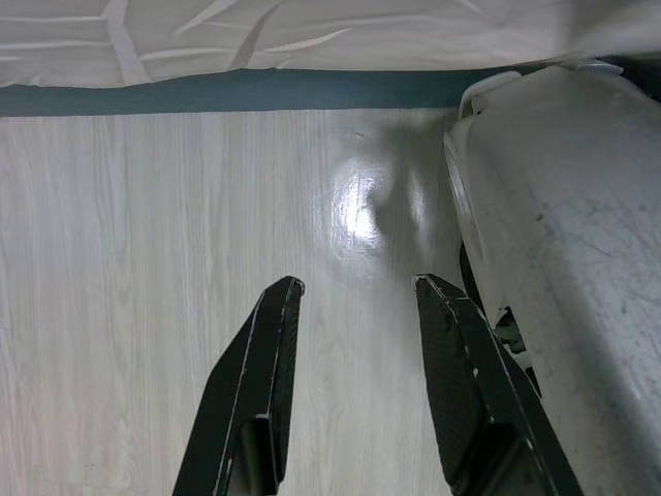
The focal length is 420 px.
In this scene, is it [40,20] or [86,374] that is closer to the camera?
[40,20]

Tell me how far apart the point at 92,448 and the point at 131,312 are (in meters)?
0.212

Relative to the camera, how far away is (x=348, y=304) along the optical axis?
21.22 inches

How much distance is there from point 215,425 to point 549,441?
0.166 feet

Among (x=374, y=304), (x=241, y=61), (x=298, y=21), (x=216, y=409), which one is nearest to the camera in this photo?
(x=216, y=409)

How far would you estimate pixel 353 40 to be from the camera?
0.804ft

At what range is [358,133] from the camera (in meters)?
0.513

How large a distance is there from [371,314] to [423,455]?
202 mm

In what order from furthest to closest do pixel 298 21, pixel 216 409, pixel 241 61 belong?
1. pixel 241 61
2. pixel 298 21
3. pixel 216 409

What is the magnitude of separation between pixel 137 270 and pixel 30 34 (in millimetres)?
360

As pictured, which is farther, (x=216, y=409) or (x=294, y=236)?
(x=294, y=236)

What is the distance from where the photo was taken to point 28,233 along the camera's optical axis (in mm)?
583

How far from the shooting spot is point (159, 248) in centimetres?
56.2

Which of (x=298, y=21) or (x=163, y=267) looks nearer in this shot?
(x=298, y=21)

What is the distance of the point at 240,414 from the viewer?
6.6cm

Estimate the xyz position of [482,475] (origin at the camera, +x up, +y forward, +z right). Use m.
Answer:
(-0.039, 0.073, 0.025)

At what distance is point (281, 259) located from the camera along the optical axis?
21.31 inches

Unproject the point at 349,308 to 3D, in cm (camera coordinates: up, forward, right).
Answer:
(-7.7, 53.9, 1.8)

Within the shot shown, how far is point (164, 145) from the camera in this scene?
0.543m

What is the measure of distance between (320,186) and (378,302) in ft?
0.530

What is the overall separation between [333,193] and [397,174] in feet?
0.267

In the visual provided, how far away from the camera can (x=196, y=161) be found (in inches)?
21.29

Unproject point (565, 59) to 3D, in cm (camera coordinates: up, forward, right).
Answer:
(10.3, 23.2, 12.6)
